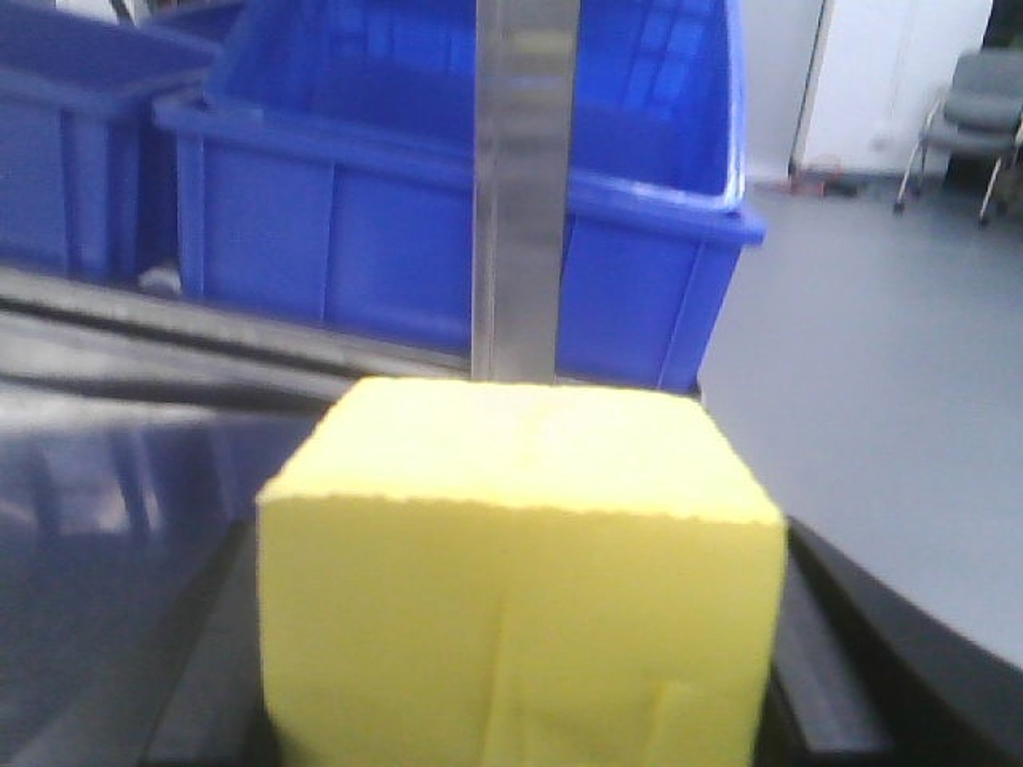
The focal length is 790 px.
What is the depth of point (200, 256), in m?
0.64
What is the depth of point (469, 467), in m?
0.08
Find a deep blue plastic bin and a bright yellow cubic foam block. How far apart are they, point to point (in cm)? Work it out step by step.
Deep blue plastic bin: at (386, 67), depth ≈ 86.8 cm
Bright yellow cubic foam block: at (517, 576), depth ≈ 7.5 cm
Difference across the image ≈ 36.5 cm
Depth difference = 86.8 − 7.5 = 79.3 cm
Distance = √(difference across the image² + depth difference²) = √(36.5² + 79.3²) = 87.3 cm
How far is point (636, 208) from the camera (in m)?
0.58
